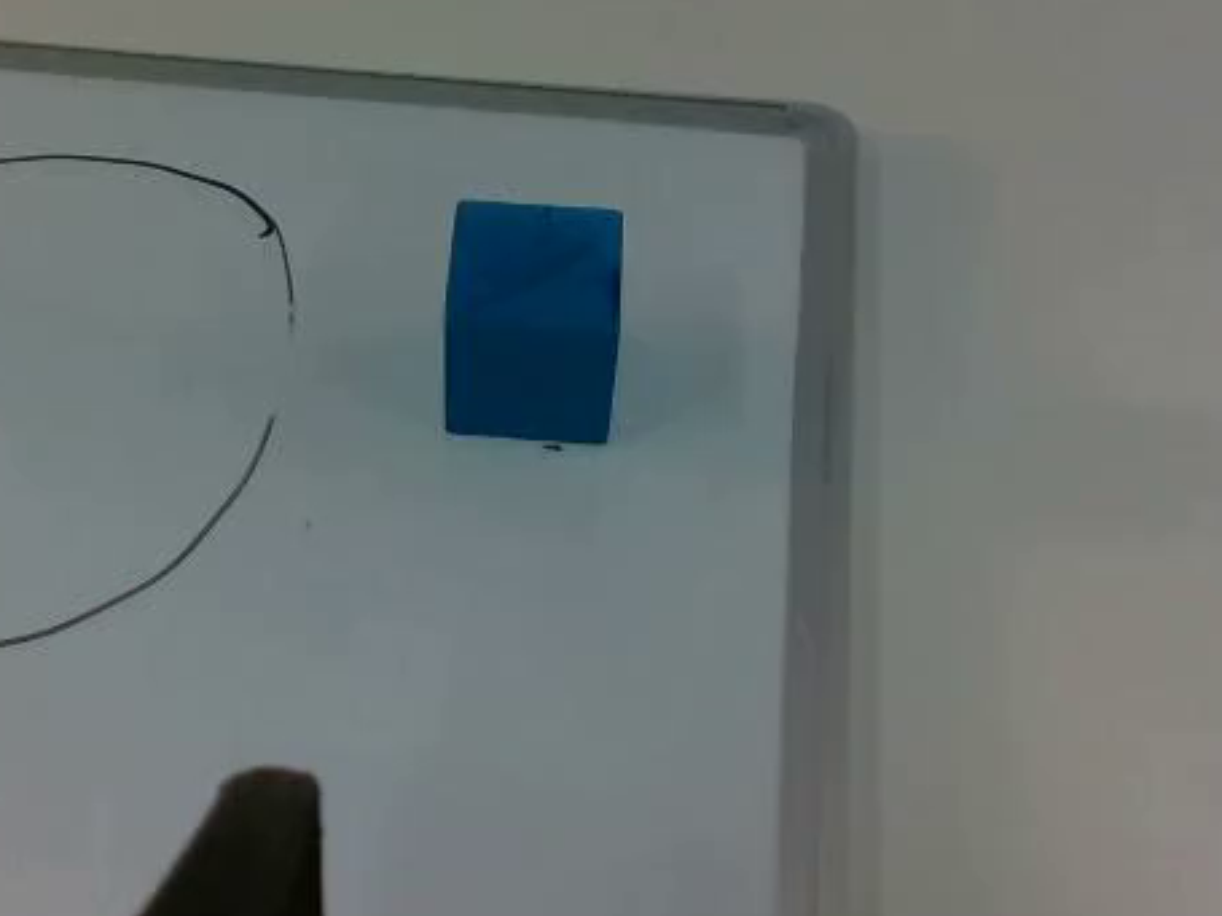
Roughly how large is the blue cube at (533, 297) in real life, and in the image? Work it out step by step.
True size ≈ 6.8 cm
Edges: (526, 437), (538, 204)
Size in the image = √((538 - 526)² + (437 - 204)²) = 233 px
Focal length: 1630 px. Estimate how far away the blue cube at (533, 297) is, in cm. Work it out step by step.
Depth = focal length × true size / size in the image = 1630 × 6.8 / 233 = 47.6 cm
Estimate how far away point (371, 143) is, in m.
0.57
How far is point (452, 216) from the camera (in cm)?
54.8
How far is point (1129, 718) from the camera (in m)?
0.42
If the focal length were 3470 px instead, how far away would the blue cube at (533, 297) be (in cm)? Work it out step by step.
Depth = focal length × true size / size in the image = 3470 × 6.8 / 233 = 101.3 cm
